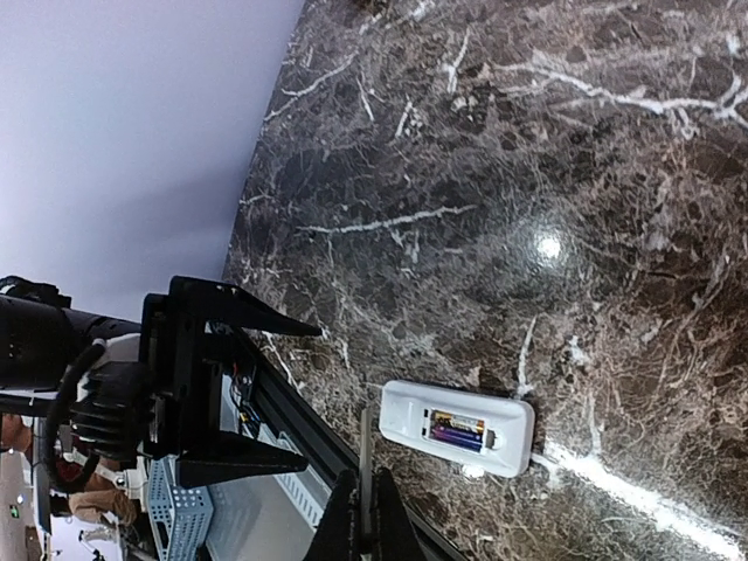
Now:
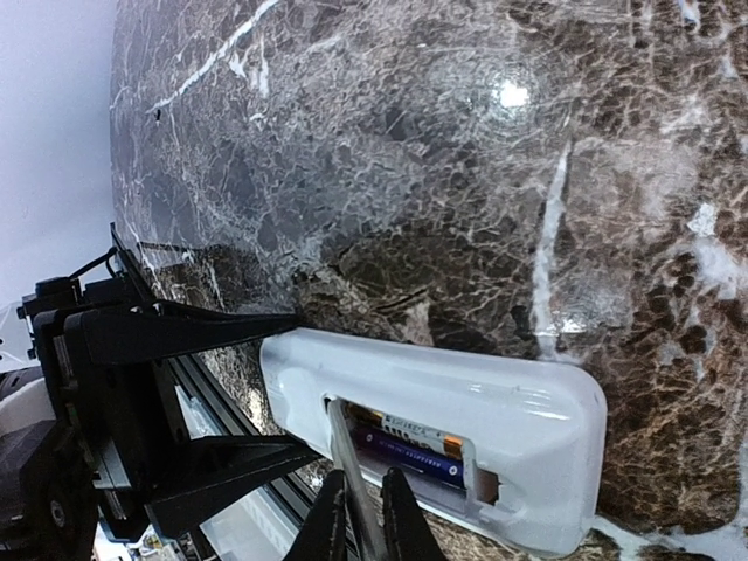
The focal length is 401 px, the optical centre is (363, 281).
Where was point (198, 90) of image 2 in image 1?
[360, 237]
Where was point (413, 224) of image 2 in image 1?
[479, 336]
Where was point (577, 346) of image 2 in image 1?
[532, 382]
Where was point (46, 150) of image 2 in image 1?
[179, 216]
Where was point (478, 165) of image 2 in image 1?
[507, 317]
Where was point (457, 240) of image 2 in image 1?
[495, 343]
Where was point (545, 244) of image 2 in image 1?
[525, 346]
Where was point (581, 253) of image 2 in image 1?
[536, 349]
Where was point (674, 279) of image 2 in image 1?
[564, 359]
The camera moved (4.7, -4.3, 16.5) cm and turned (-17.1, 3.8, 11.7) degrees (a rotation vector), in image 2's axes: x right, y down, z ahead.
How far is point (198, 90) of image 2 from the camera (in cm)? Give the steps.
Match in image 1: (360, 237)
Lens distortion: too large to triangulate
Depth ≈ 20.1 cm
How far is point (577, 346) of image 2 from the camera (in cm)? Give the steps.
Match in image 1: (532, 382)
Lens distortion: too large to triangulate
Depth ≈ 7.8 cm
